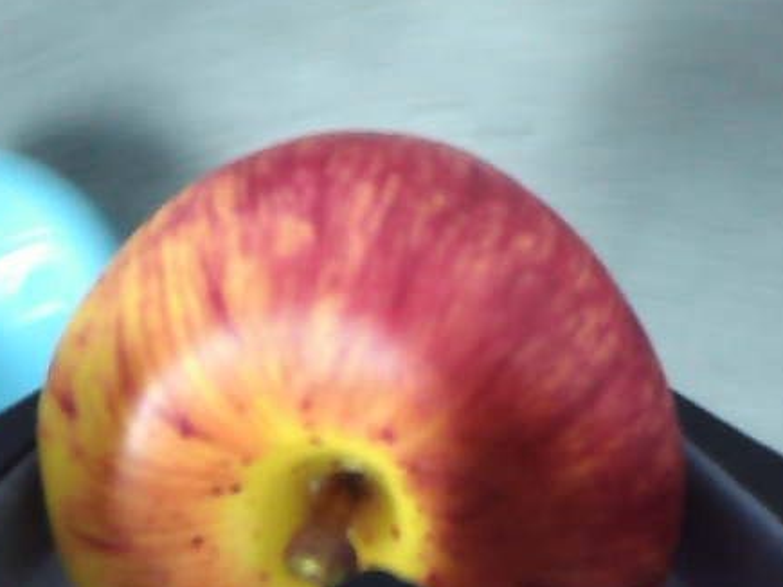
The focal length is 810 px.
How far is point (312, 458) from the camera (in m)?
0.077
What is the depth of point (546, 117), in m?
0.277
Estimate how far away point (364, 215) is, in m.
0.076
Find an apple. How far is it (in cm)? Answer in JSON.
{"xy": [355, 359], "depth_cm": 7.3}
